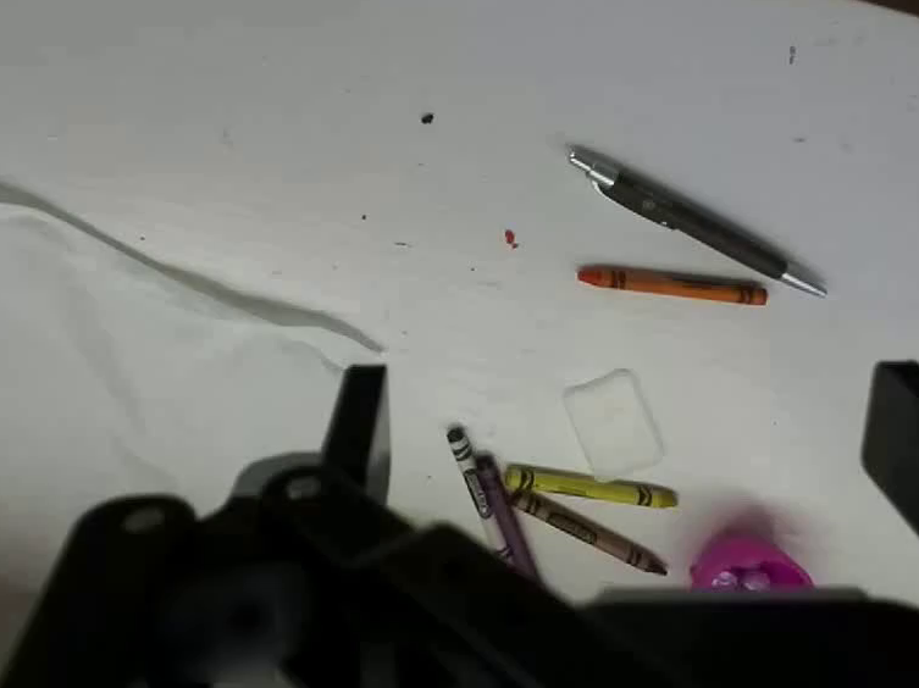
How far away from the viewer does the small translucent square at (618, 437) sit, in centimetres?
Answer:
Approx. 44.5cm.
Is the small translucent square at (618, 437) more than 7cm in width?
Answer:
No.
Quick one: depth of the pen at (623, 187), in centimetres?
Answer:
Approx. 40.1cm.
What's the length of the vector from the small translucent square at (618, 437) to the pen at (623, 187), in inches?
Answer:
Approx. 5.0in.
